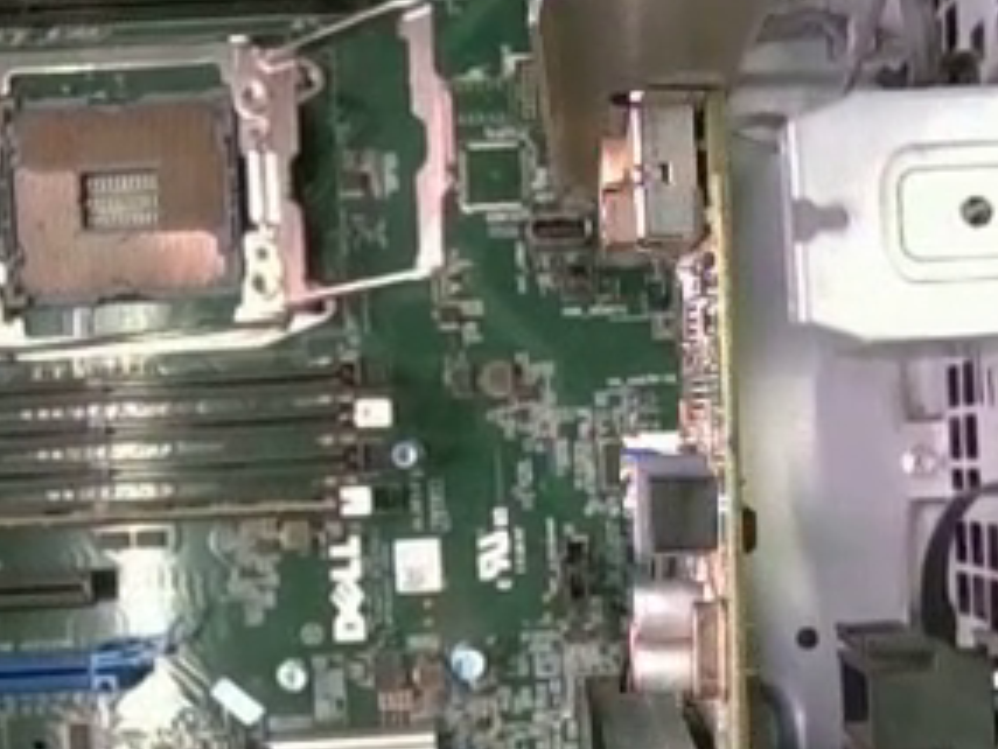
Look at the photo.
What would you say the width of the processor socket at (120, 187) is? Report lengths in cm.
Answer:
5.4
